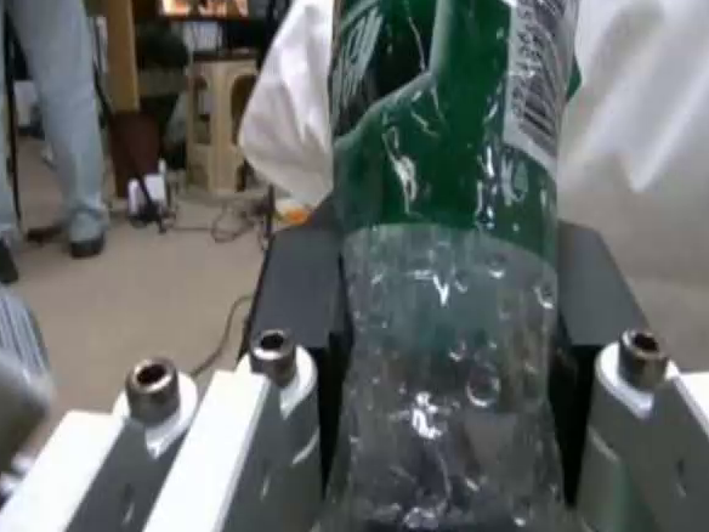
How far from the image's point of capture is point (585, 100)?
32.2 centimetres

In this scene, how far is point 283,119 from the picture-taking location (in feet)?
1.961

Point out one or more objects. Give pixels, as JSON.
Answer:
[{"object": "bottle", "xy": [452, 107]}]

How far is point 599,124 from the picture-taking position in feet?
1.023

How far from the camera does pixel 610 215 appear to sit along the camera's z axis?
12.13 inches

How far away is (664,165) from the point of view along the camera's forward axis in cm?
28.1

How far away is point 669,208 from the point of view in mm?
280

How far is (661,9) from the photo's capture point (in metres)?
0.290

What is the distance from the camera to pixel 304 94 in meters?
0.572
